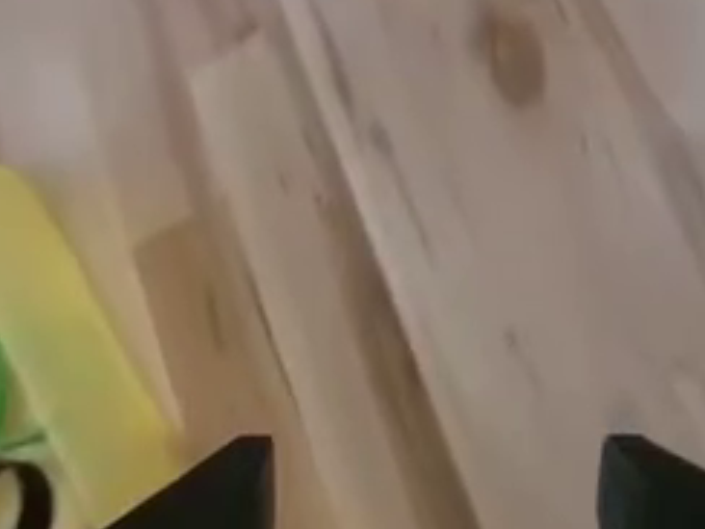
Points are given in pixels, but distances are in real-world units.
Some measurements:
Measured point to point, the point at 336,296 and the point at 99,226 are 105 millimeters apart.
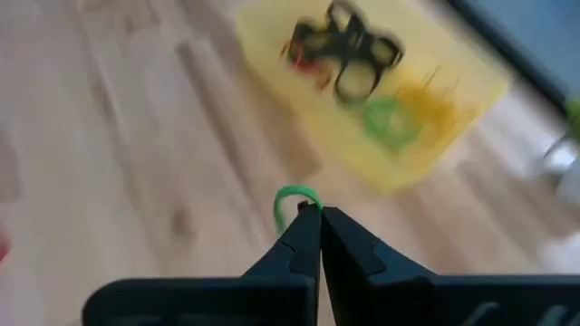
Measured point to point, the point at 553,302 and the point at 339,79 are 350 millimeters apart.
